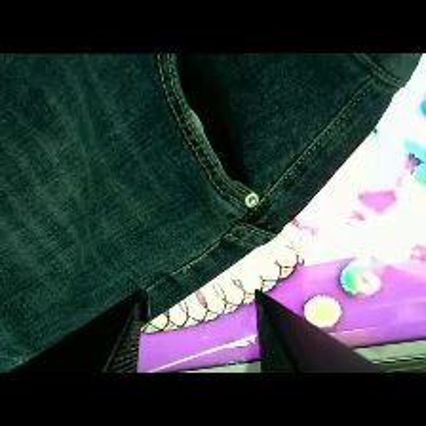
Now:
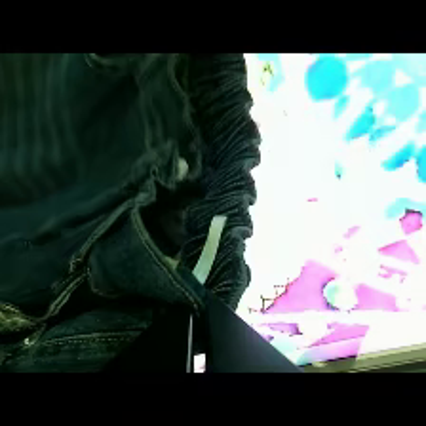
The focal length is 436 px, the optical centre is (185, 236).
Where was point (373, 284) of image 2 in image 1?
[405, 269]
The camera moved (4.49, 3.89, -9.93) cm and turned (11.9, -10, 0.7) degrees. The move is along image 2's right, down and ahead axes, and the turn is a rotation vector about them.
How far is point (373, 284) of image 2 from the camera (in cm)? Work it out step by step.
In image 1: (405, 269)
Lens distortion: small
Corrected for the turn = (405, 269) rotated by (-11.9, 10, -0.7) degrees = (524, 369)
Shift in x = 524 - 373 = 151 px
Pixels from centre = 524 - 185 = 339 px
Depth = (focal length · move right - pixels from centre · move ahead) / shift = (436 · 4.49 - 339 · (-9.93)) / 151 = (1957.64 - (-3366.27)) / 151 = 5323.91 / 151 = 35.3 cm
